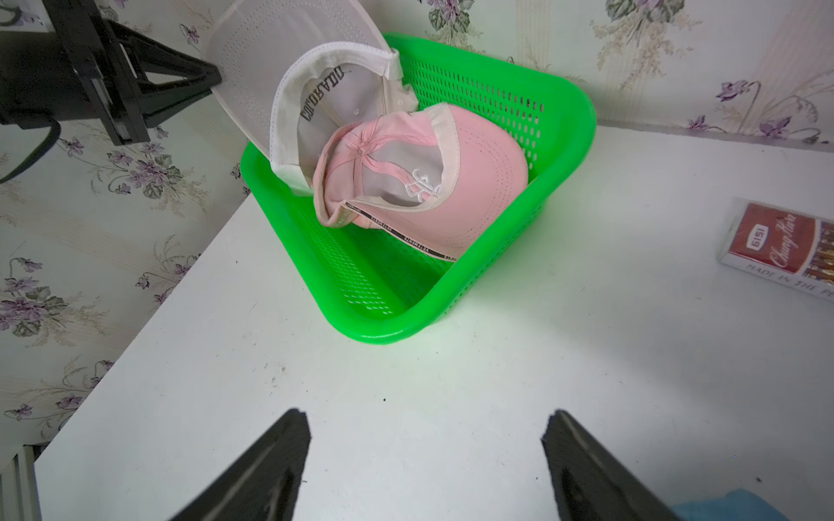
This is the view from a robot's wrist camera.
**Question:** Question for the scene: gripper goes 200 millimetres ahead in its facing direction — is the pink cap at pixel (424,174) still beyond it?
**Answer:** yep

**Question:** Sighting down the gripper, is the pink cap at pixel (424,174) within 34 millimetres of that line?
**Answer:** yep

